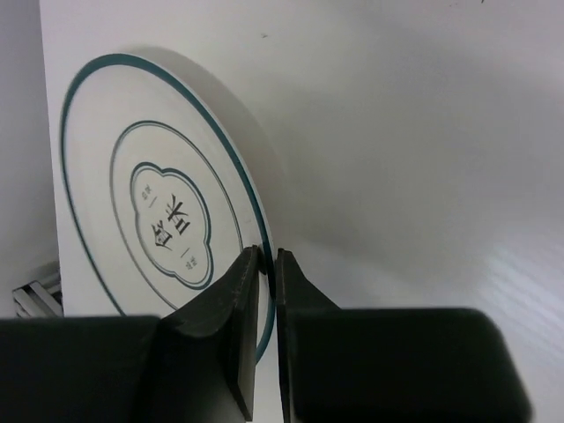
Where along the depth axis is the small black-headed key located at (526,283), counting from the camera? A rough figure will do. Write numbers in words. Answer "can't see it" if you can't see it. can't see it
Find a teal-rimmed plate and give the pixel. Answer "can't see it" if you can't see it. (159,211)
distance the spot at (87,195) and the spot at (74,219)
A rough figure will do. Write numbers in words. Forty-one millimetres.
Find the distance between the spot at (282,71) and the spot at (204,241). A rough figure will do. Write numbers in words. One hundred millimetres.
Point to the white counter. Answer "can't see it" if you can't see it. (423,131)
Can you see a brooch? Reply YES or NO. NO.
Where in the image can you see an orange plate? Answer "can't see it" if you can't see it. can't see it
